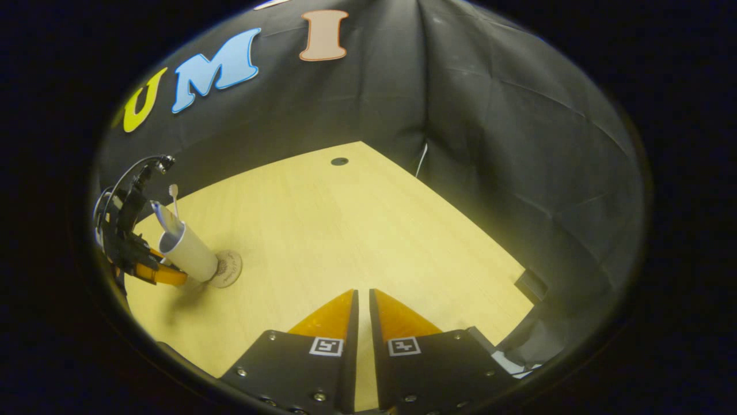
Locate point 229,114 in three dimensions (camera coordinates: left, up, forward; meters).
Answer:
(0.415, 0.390, 0.374)

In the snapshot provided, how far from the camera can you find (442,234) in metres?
0.330

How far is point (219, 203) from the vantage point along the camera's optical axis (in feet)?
1.409

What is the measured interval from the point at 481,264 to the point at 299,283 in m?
0.303

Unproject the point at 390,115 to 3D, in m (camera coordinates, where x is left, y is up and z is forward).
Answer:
(-0.099, 0.462, 0.591)

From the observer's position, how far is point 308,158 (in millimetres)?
574

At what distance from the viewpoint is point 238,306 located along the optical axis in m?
0.229

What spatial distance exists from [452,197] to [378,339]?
0.725 meters

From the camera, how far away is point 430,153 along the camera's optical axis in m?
0.694

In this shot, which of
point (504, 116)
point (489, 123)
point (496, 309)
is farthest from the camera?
point (489, 123)

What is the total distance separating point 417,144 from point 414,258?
0.632m

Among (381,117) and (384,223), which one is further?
(381,117)

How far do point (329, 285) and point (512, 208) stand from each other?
565 mm

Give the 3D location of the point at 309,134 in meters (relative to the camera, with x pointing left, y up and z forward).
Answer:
(0.182, 0.350, 0.559)

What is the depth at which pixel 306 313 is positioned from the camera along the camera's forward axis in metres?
0.232

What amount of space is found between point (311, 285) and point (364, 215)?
0.183 metres

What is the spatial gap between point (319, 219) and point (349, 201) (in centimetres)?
8.1

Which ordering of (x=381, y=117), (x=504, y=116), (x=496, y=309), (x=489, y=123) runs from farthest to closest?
(x=381, y=117) > (x=489, y=123) > (x=504, y=116) > (x=496, y=309)

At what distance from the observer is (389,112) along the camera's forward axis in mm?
580

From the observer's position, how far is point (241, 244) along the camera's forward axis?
324 millimetres

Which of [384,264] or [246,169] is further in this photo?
[246,169]

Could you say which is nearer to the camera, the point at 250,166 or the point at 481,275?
the point at 481,275

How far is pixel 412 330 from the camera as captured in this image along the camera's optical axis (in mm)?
87
